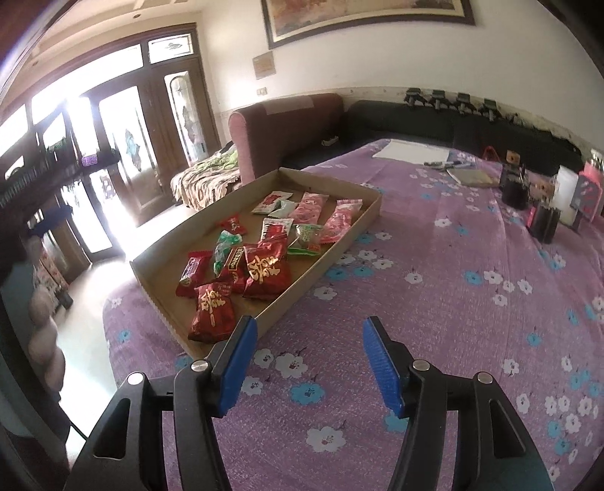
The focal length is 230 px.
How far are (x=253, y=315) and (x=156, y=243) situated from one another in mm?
182

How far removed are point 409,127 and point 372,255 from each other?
56.79 inches

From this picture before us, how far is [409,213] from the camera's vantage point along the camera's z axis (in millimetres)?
321

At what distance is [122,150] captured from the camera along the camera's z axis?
6.251 feet

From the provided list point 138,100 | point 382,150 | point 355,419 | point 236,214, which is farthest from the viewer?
point 138,100

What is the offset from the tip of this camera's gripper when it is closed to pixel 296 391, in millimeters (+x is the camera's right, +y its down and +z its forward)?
(-10, 63, 27)

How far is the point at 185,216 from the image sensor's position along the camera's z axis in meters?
2.251

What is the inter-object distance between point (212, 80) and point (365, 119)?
7.968ft

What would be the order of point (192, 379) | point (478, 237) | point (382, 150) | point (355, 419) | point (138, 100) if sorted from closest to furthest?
point (192, 379), point (355, 419), point (478, 237), point (382, 150), point (138, 100)

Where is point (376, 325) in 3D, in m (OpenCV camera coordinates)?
(0.032, 0.031, 0.103)

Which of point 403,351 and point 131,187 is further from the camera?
point 131,187

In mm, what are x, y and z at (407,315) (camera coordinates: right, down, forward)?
(91, 52, 196)

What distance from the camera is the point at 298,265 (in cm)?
26.0

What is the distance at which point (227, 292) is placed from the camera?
8.58 inches

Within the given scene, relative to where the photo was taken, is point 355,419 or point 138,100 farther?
point 138,100

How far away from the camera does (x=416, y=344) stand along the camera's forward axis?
0.564 feet

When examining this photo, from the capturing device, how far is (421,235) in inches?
10.99

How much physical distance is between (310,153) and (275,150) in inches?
9.49

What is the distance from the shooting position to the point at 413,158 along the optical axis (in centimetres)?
51.6

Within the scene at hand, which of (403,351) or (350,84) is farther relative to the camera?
(350,84)

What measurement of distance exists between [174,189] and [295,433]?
9.141ft

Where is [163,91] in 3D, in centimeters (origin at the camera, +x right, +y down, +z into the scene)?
(-183.7, -214.0, 193.5)

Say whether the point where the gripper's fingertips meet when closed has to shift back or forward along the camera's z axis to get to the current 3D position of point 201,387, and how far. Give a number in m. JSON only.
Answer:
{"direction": "back", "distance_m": 0.067}

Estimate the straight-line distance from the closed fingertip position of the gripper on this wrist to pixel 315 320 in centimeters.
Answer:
8.1

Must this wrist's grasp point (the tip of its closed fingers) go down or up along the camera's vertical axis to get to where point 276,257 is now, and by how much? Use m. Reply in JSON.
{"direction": "up", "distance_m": 0.039}

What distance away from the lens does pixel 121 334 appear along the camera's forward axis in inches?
7.84

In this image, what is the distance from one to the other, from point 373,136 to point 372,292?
1549 millimetres
